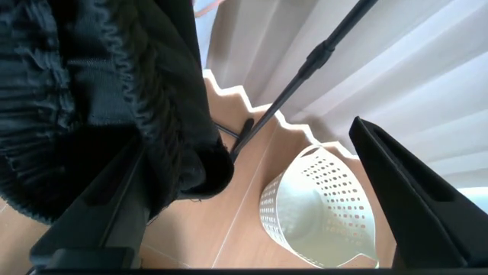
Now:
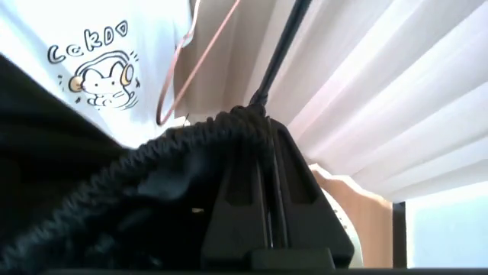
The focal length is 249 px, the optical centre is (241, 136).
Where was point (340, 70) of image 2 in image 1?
[403, 38]
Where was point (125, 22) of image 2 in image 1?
out of view
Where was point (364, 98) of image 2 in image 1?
[418, 76]
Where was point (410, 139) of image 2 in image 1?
[455, 129]
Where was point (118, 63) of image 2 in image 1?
out of view
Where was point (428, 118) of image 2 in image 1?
[487, 109]
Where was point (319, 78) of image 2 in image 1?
[375, 44]
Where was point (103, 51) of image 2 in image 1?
out of view
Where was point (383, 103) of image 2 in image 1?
[438, 84]
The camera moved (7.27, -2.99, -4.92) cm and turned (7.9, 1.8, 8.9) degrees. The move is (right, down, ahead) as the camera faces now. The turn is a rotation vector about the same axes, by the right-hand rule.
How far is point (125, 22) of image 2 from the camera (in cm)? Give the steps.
In image 1: out of view, so can't triangulate
Estimated depth ≈ 51.7 cm
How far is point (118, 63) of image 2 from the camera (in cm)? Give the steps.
In image 1: out of view, so can't triangulate
Estimated depth ≈ 55.7 cm
